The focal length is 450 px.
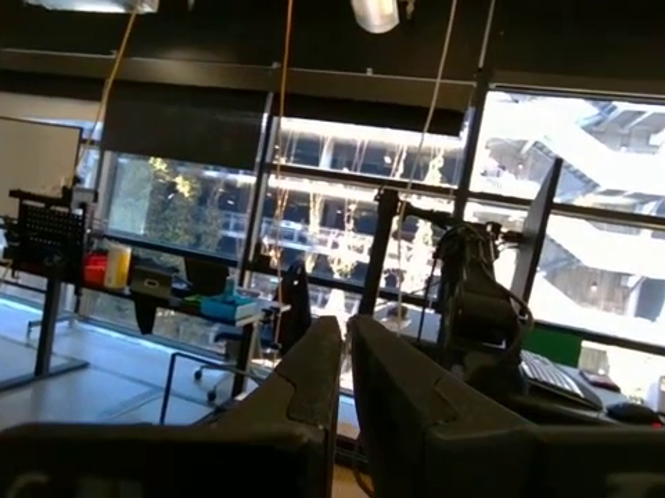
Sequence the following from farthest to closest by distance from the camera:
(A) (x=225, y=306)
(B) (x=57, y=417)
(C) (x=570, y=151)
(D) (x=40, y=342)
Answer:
(C) (x=570, y=151) → (D) (x=40, y=342) → (B) (x=57, y=417) → (A) (x=225, y=306)

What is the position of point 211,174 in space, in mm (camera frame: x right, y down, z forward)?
(-995, -605, 3608)

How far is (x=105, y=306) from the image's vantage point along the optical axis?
385.9cm

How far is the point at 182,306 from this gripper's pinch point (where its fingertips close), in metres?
2.184

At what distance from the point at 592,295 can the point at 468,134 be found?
4.554ft

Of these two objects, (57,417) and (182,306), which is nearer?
(182,306)

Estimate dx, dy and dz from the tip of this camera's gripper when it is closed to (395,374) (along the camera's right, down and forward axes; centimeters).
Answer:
(0.8, 0.0, -3.5)

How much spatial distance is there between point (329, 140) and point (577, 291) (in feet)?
6.771

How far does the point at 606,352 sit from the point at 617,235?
78.6 centimetres

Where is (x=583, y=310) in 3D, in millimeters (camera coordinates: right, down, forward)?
(1717, 424, 3184)

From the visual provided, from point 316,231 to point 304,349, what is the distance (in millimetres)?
3401

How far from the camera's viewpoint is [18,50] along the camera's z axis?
392.3cm

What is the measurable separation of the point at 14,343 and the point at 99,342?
620 mm

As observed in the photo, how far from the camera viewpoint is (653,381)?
3.046 metres

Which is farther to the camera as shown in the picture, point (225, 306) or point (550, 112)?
point (550, 112)

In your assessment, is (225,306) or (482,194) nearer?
(225,306)

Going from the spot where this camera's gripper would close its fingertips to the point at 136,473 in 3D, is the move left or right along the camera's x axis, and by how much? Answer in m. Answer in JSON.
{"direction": "left", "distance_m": 0.018}

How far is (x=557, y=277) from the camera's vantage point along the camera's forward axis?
3.221m

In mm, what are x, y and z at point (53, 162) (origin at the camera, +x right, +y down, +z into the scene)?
(-2304, -715, 3525)

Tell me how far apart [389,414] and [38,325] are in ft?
14.634

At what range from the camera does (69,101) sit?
12.657ft

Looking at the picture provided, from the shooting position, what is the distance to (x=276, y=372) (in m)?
0.073

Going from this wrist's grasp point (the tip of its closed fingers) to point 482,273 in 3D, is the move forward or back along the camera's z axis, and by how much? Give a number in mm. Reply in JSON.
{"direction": "forward", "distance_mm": 503}

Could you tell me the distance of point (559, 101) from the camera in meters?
3.173

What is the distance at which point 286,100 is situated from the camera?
11.387 ft

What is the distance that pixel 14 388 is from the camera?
102.32 inches

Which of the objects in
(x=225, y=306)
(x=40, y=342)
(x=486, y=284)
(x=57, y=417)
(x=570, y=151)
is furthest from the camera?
(x=570, y=151)
